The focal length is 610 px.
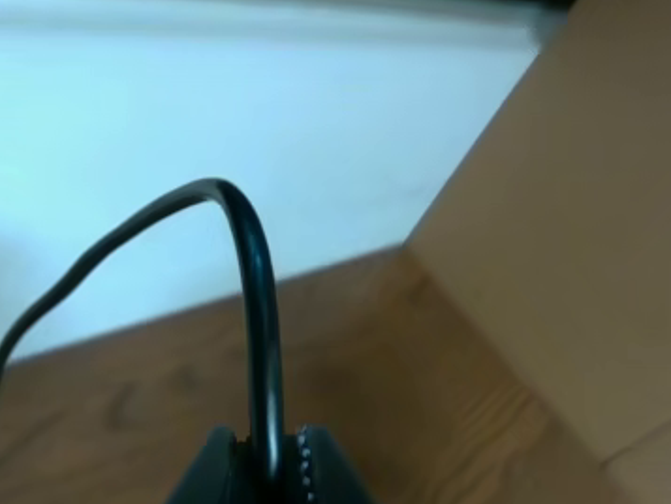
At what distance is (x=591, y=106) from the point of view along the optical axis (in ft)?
2.52

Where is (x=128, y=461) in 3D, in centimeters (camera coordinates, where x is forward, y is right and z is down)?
(54.4, -19.0, 19.2)

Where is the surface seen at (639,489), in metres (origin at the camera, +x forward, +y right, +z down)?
(0.818, 0.383, 0.302)

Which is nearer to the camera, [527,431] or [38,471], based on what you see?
[38,471]

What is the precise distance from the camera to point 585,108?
2.540 feet

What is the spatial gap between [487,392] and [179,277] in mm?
446

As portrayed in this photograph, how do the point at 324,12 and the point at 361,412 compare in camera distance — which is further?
the point at 361,412

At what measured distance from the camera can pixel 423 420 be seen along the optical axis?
0.75 m

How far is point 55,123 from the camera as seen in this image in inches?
15.28

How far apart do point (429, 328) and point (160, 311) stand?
38.9 cm

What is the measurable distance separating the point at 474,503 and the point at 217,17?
1.881 feet

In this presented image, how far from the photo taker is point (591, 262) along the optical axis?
80.3 cm

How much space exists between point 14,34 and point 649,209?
0.69m

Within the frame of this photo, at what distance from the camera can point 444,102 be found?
0.73m

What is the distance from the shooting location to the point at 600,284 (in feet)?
2.63

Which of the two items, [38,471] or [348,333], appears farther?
[348,333]

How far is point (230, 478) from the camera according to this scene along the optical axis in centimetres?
7.5

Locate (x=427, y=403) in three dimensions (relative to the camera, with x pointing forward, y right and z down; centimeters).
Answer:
(77.1, 11.1, 18.6)

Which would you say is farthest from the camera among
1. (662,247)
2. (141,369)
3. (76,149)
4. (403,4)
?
(662,247)

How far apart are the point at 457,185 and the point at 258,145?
0.43 meters

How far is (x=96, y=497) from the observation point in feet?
1.67

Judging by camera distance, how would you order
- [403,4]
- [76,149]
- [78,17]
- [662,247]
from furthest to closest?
[662,247]
[403,4]
[76,149]
[78,17]

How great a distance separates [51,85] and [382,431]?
514mm
